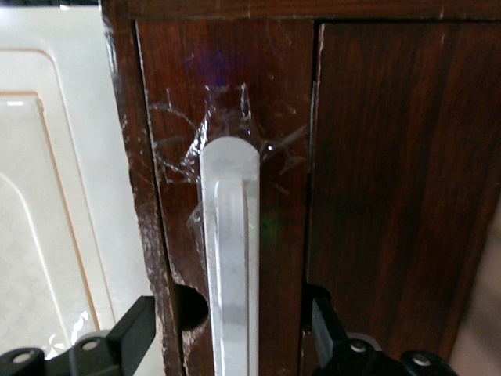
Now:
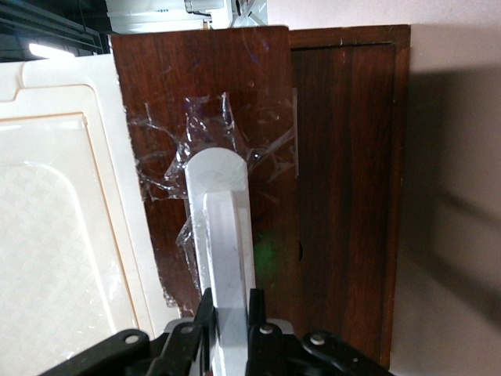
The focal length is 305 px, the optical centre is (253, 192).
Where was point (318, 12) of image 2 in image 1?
out of view
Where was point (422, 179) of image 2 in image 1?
out of view
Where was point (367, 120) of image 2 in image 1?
[458, 139]
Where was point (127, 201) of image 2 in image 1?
[99, 222]
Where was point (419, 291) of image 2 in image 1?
out of view
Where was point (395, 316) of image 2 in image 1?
out of view
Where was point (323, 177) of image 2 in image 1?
[379, 215]
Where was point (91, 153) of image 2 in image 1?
[49, 153]
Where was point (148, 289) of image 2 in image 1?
hidden
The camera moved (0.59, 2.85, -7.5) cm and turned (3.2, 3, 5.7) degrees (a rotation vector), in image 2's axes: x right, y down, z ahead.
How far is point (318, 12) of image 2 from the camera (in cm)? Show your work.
In image 1: out of view, so can't triangulate
Estimated depth ≈ 39.6 cm
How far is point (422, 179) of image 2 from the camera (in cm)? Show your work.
In image 1: out of view, so can't triangulate
Estimated depth ≈ 24.0 cm
